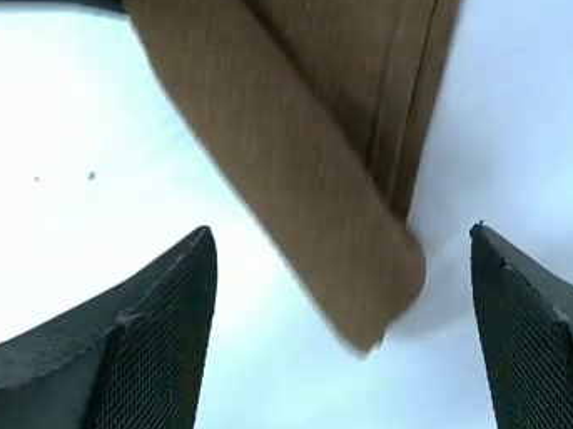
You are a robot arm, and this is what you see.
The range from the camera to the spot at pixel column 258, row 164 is 0.210 m.
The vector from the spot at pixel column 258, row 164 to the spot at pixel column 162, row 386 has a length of 0.108 m.
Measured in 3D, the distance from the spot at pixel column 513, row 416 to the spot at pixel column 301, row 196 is 0.109 m.
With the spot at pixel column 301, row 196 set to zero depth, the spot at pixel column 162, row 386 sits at -0.097 m.
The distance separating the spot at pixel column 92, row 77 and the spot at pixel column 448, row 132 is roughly 0.137 m.
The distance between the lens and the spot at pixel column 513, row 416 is 0.114 m.
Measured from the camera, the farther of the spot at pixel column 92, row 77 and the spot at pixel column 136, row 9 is the spot at pixel column 92, row 77.
